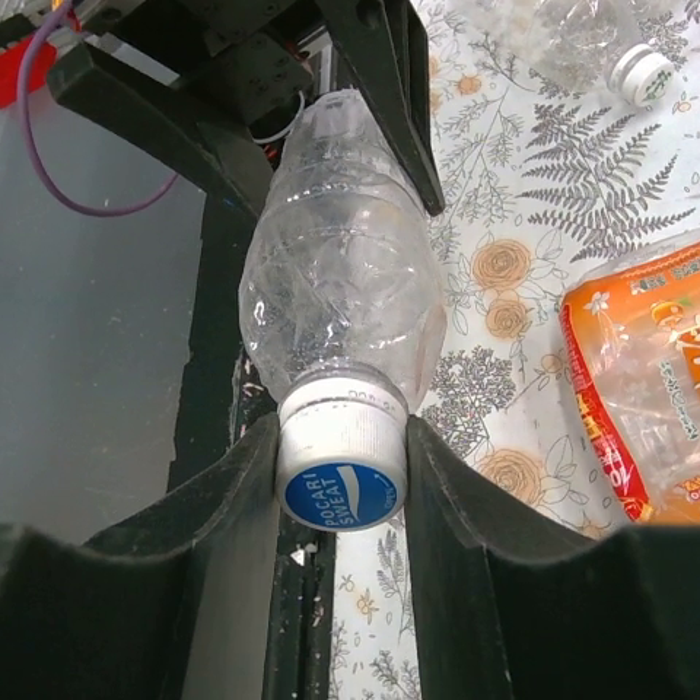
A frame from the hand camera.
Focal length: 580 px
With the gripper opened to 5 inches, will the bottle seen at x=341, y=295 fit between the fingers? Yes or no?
Yes
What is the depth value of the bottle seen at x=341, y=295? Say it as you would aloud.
Six inches
